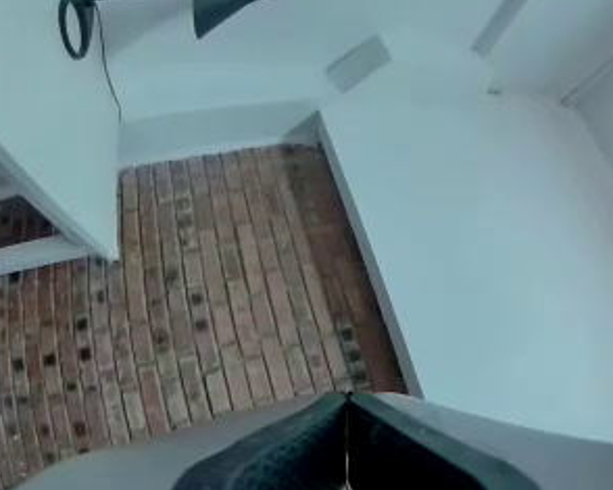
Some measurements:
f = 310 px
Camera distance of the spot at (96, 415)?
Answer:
I'd estimate 68.8 cm.
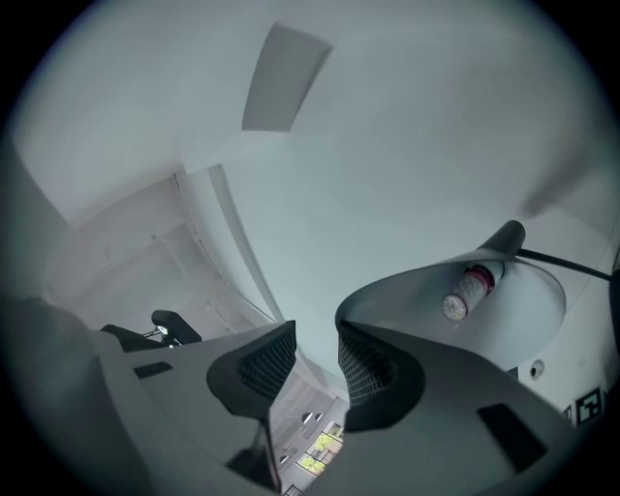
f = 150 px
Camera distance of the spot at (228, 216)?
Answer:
I'd estimate 64.1 cm.
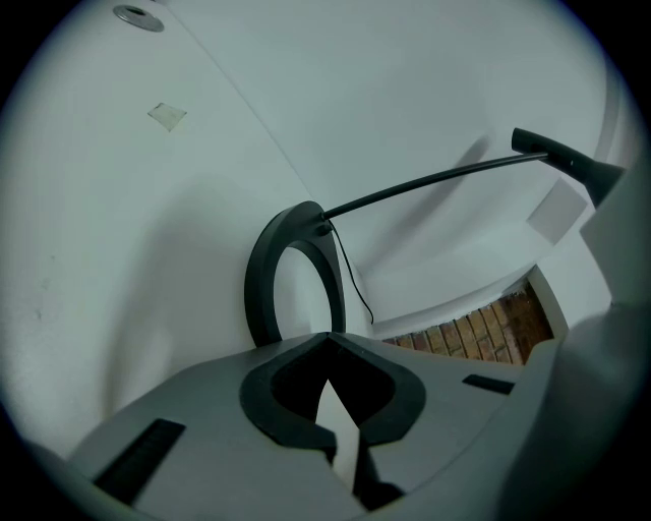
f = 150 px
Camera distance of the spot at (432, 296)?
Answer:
I'd estimate 36.3 cm.
